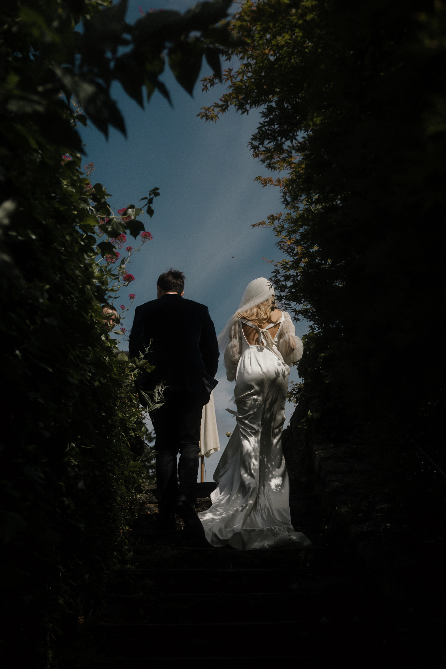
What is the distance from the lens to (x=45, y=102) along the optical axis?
3.35 feet

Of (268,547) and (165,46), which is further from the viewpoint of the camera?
(268,547)

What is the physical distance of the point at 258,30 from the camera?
2057 millimetres

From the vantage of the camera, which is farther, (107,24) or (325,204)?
(325,204)

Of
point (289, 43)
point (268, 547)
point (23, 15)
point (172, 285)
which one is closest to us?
point (23, 15)

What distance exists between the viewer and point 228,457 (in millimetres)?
5227

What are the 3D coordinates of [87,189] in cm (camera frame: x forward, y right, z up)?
(237, -65, 70)

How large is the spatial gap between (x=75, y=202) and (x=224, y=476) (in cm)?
371

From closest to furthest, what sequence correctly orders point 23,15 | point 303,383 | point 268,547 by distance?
point 23,15
point 268,547
point 303,383

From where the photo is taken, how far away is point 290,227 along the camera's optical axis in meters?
2.72

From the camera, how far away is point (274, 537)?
4004mm

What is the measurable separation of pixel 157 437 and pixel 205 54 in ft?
11.8

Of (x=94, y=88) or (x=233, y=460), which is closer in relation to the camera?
(x=94, y=88)

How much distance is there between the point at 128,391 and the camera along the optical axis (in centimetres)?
406

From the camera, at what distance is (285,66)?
7.22 ft

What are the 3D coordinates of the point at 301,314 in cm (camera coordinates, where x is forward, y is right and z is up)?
(257, 41, 10)

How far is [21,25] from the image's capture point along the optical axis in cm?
119

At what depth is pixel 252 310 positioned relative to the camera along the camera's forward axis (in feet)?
17.6

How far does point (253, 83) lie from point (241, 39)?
1.20m

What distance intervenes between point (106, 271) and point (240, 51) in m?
1.31

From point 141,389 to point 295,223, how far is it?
2.26 m

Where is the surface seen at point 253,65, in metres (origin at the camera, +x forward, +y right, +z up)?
(2.34, 0.14, 1.28)

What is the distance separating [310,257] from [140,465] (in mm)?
2103
